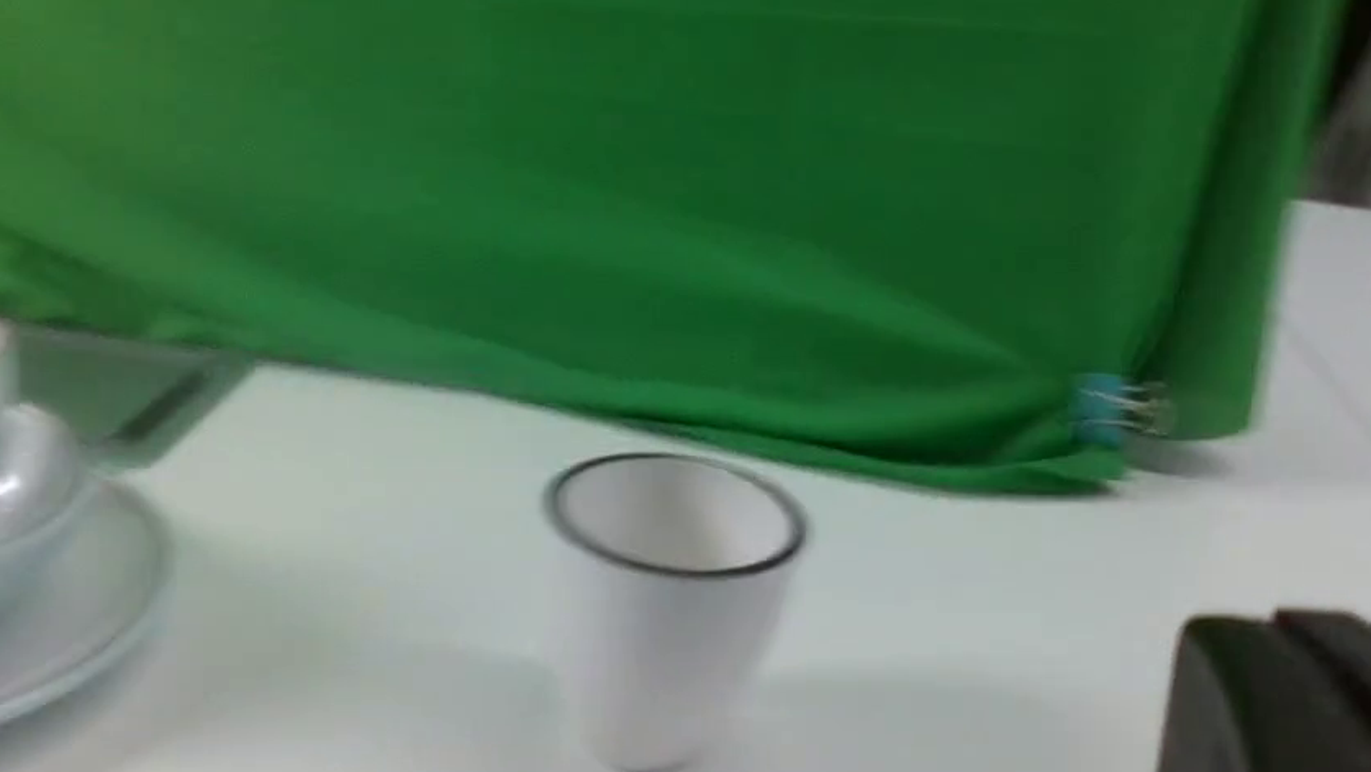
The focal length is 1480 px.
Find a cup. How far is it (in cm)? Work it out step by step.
Pixel: (682, 535)
Opposite edges: (671, 454), (694, 755)
Size in pixels = sqrt((694 - 671)**2 + (755 - 454)**2) = 302 px
Physical size ~ 9.0 cm
Depth = focal length * physical size / size in pixels = 1480 * 9.0 / 302 = 44.1 cm
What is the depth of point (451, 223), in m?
0.65
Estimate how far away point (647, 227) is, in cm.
64.8
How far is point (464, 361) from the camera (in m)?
0.67
